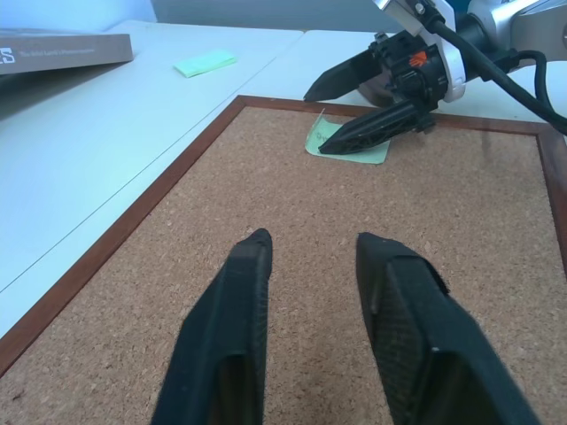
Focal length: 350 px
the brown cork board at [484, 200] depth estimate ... 22.7 centimeters
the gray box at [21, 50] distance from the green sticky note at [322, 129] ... 37.2 centimeters
